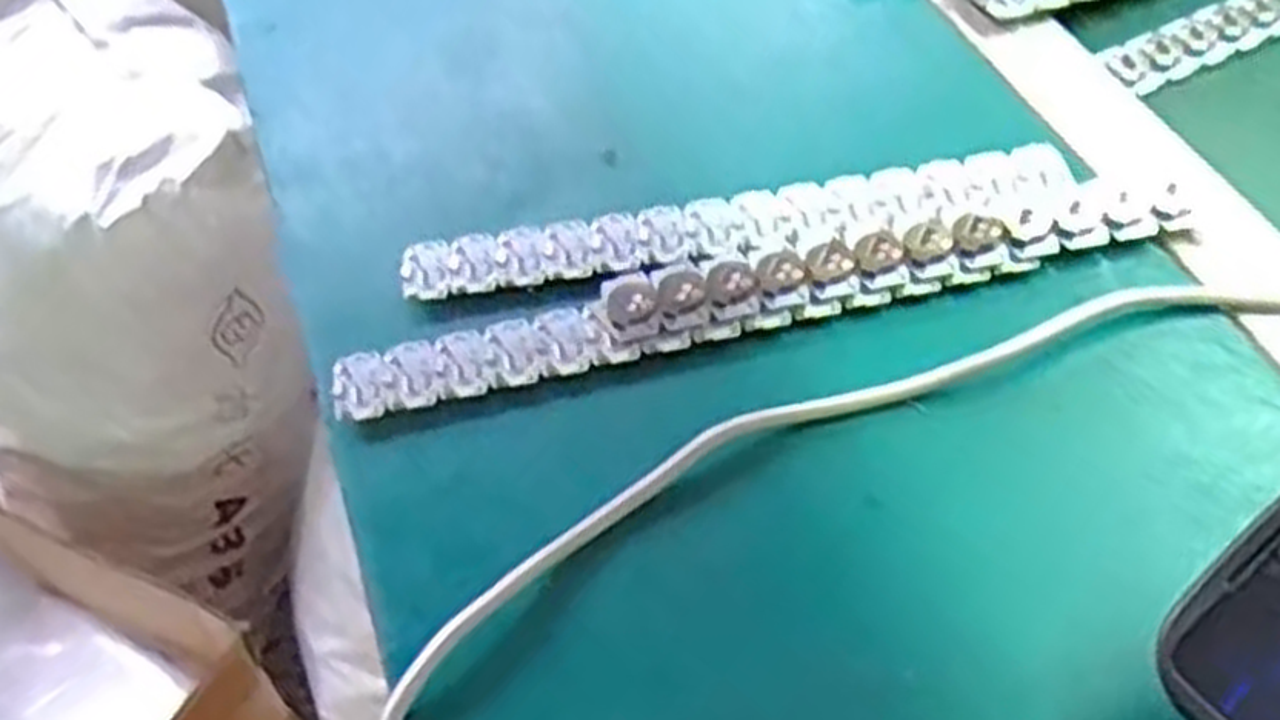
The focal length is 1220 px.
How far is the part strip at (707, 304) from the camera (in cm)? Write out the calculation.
Opposite edges: (330, 384), (1175, 196)
Physical span ≈ 31.2 cm
Apparent span = √((1175 - 330)² + (384 - 196)²) = 866 px
Distance = focal length × physical span / apparent span = 1220 × 31.2 / 866 = 44.0 cm
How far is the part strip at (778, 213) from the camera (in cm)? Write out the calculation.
Opposite edges: (399, 275), (1070, 171)
Physical span ≈ 25.9 cm
Apparent span = √((1070 - 399)² + (275 - 171)²) = 679 px
Distance = focal length × physical span / apparent span = 1220 × 25.9 / 679 = 46.5 cm
